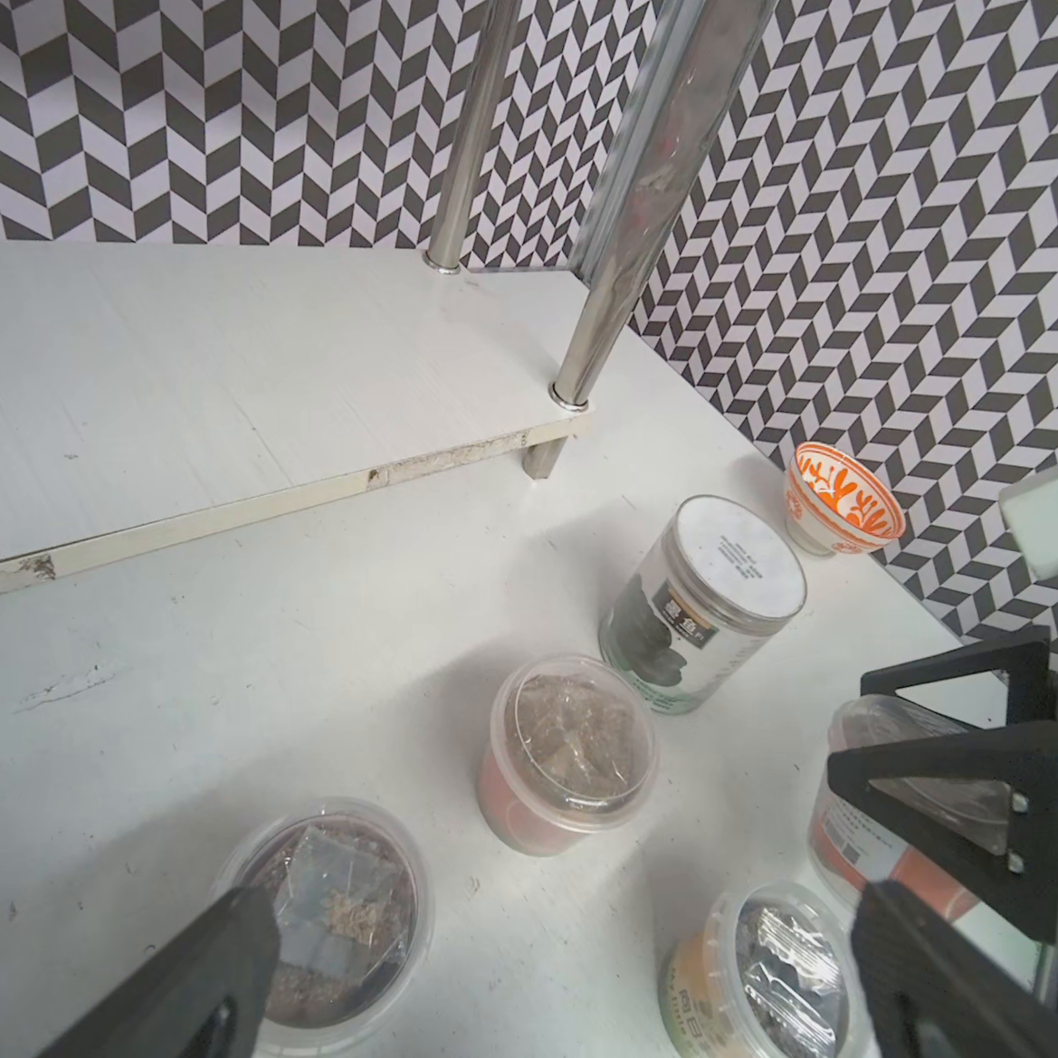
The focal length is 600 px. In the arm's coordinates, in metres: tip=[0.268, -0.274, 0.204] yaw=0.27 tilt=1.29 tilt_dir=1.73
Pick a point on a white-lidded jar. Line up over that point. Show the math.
White-lidded jar: at (716, 588)
Spot straight below the gripper: below the picture
Error right in the picture ~ 0.132 m
Error up in the picture ~ 0.179 m
Picture right, in the arm's axes = (cos(yaw), sin(yaw)) = (cos(0.27), sin(0.27)) = (0.964, 0.267)
Picture up, in the arm's axes = (-sin(yaw), cos(yaw)) = (-0.267, 0.964)
Move = error right * picture right + error up * picture up = 0.132 * (0.964, 0.267) + 0.179 * (-0.267, 0.964) = (0.079, 0.208) m
Goal = tip + move = (0.268, -0.274) + (0.079, 0.208) = (0.347, -0.066) m
Length of the move = sqrt(0.079**2 + 0.208**2) = 0.222 m
Lined up already (within 0.02 m)? 0.222 >= 0.02, so no
